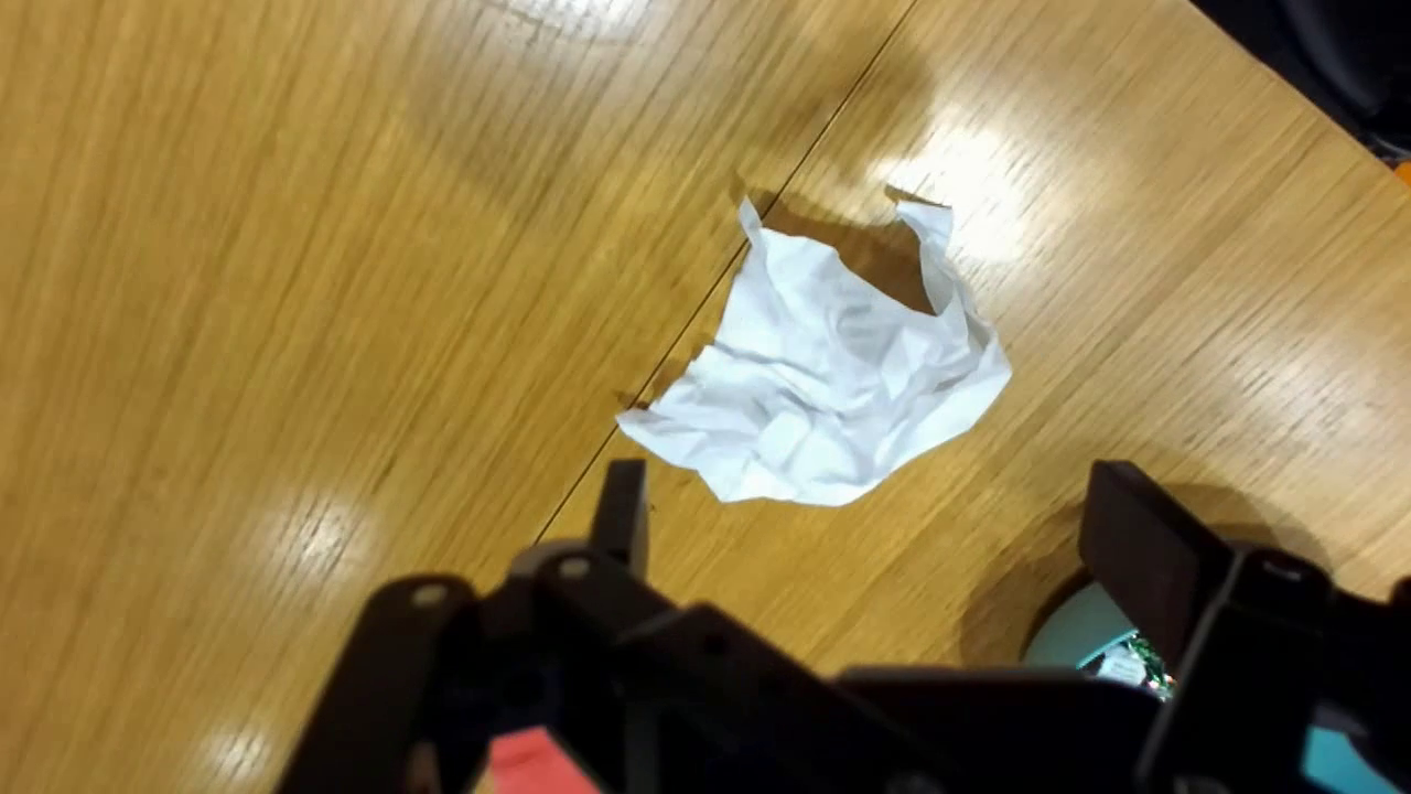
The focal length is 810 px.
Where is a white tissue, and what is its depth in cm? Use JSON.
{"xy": [840, 382], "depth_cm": 34.5}
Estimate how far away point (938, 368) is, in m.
0.33
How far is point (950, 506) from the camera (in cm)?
38.4
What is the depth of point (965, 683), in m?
0.10
